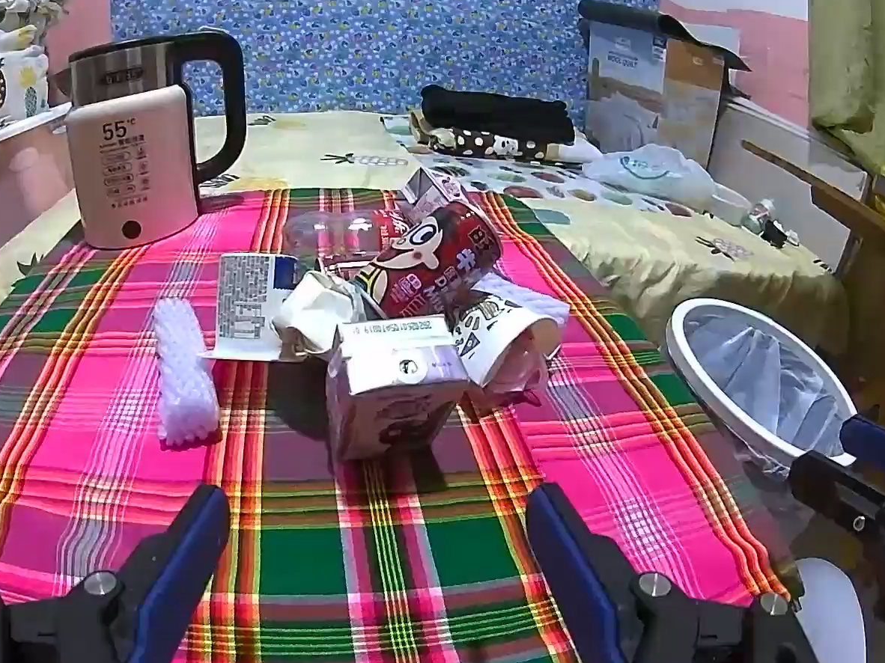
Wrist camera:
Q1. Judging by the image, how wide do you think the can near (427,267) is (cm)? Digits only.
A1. 4.7

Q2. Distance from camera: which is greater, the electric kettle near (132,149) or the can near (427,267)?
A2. electric kettle

